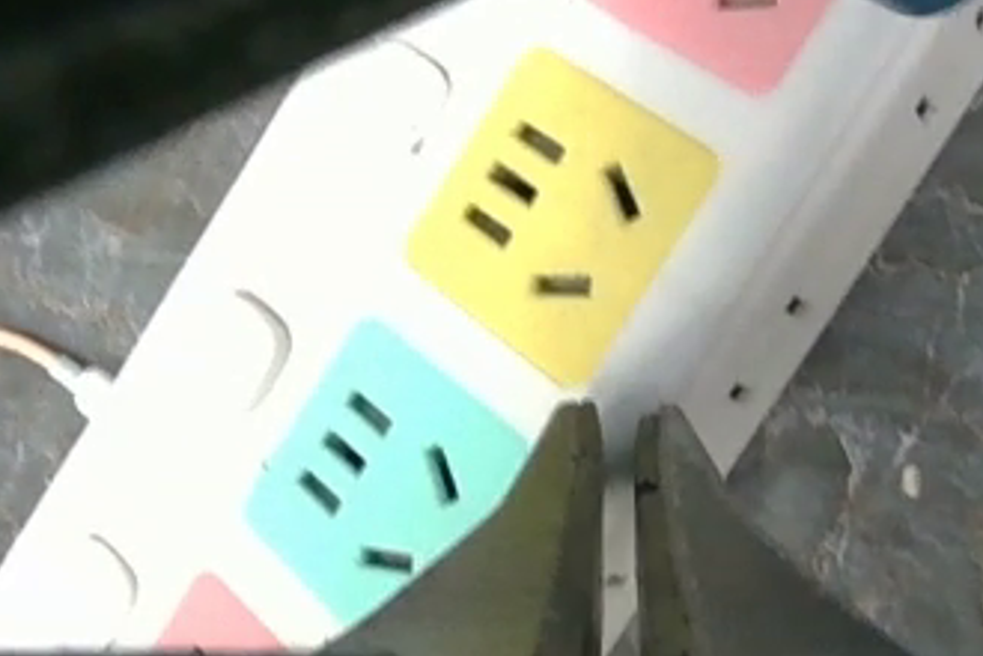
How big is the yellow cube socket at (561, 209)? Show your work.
Real size ≈ 3.3 cm
Edge pixels: (487, 327), (630, 103)
Size in pixels = √((630 - 487)² + (327 - 103)²) = 266 px
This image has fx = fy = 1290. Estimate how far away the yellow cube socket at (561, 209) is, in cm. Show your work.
Depth = focal length × real size / size in pixels = 1290 × 3.3 / 266 = 16.0 cm
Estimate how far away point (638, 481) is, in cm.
11.0
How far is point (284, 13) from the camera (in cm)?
3.9
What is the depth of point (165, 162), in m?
0.234
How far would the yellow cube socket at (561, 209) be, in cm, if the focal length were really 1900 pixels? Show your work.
Depth = focal length × real size / size in pixels = 1900 × 3.3 / 266 = 23.6 cm
